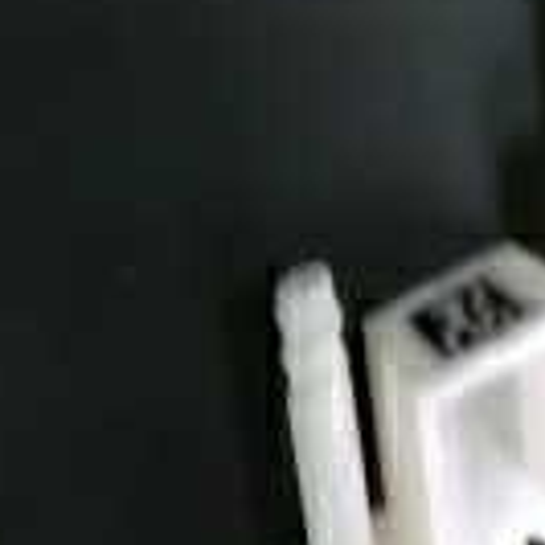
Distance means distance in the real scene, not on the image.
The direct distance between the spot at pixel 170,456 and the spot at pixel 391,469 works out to 2 inches.
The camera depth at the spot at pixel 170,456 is 6 inches.
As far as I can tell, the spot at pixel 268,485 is 6 inches from the camera.
